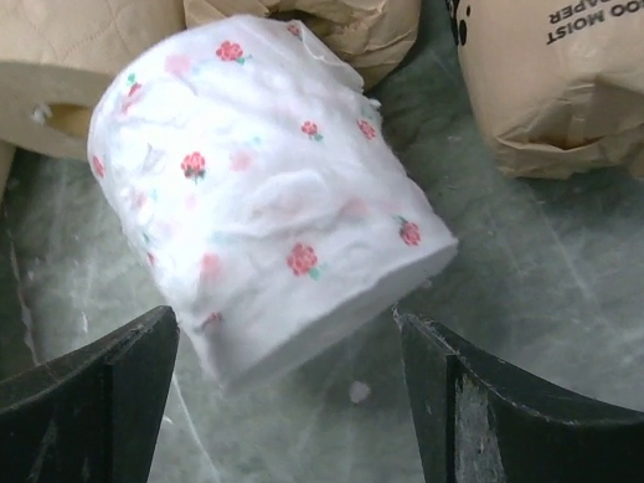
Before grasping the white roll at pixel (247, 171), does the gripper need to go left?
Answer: yep
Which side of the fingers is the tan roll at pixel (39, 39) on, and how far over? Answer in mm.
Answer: left 97 mm
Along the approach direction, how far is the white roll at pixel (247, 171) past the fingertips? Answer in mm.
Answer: about 40 mm
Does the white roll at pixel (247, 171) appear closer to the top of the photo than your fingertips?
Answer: yep
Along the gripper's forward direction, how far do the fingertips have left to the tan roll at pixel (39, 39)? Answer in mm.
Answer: about 95 mm
